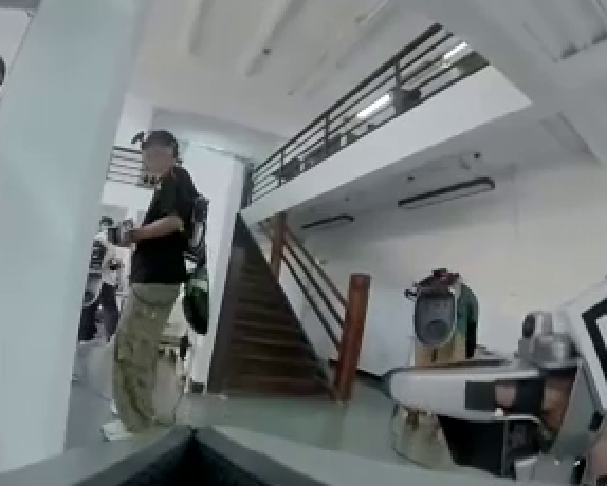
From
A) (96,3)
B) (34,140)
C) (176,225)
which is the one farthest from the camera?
(176,225)

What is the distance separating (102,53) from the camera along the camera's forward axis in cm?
51.7

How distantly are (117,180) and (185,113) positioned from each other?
7.466 feet

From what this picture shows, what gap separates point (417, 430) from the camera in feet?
8.685

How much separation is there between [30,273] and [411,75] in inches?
157.74

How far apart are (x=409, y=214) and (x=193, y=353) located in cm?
372.2

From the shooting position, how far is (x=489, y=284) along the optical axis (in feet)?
12.210

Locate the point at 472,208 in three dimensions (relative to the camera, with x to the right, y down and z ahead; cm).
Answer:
(210.8, -44.7, 403.7)

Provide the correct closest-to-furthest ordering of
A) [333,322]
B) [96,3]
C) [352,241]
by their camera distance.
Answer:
[96,3] → [333,322] → [352,241]

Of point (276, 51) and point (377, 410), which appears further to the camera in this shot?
point (276, 51)

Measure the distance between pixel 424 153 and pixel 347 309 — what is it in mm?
1737

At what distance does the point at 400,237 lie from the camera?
4966 millimetres

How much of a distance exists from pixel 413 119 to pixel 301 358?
2769 millimetres

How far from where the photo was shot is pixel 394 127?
345.2 cm

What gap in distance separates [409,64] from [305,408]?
12.316 ft

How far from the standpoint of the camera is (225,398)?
8.028ft

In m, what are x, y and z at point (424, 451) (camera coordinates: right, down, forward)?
(1.009, 1.527, 2.210)

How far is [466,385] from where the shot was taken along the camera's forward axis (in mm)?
193

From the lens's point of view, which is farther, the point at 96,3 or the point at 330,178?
the point at 330,178

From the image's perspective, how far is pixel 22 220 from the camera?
41.3 cm

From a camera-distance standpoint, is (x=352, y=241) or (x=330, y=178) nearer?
(x=330, y=178)

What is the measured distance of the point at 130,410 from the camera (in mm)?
1345

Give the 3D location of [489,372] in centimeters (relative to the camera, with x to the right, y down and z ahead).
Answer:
(12.3, 7.8, 19.5)
